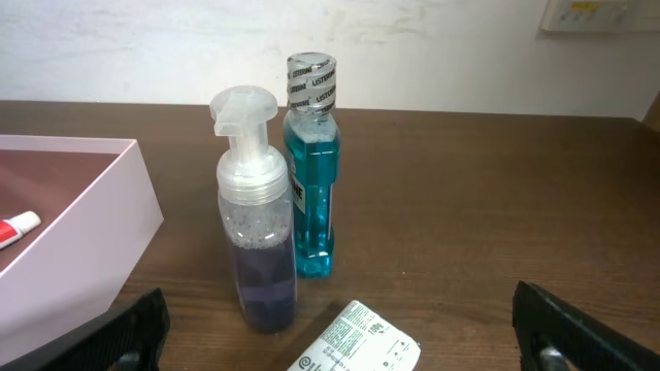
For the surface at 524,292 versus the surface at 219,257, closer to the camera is the surface at 524,292.
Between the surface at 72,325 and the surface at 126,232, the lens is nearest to the surface at 72,325.
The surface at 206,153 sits 18 inches from the camera.
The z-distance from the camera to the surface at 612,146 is 20 inches.
